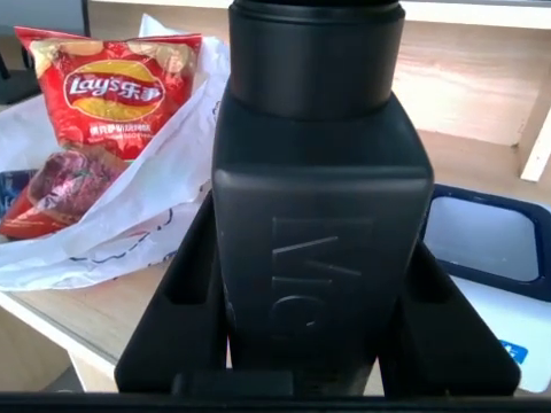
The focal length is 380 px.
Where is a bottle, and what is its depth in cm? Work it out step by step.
Pixel: (324, 171)
Edge pixels: (214, 198), (429, 198)
Apparent size = 429 - 214 = 215 px
Physical size ≈ 3.6 cm
Depth = focal length × physical size / apparent size = 380 × 3.6 / 215 = 6.4 cm
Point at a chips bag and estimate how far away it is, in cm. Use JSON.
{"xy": [115, 84], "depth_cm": 33.1}
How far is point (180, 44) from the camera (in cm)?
36.0
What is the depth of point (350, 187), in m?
0.06
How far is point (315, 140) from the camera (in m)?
0.07
